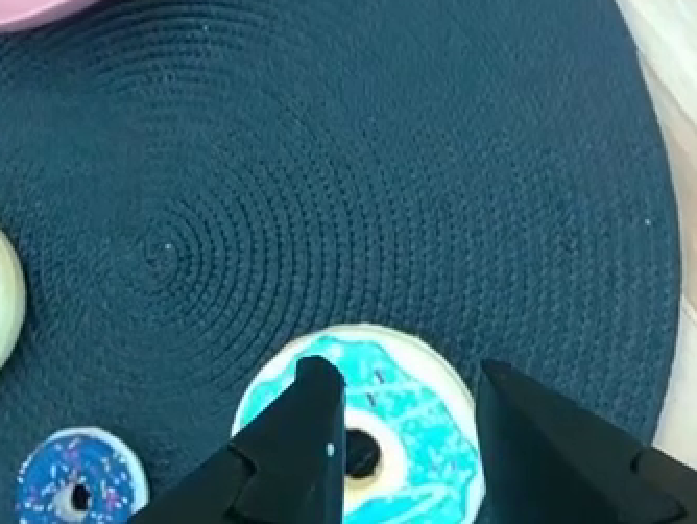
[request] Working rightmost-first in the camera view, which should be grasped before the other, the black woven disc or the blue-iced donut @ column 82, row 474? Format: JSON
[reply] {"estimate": "the black woven disc"}
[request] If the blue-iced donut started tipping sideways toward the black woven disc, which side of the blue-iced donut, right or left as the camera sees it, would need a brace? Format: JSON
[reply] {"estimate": "right"}
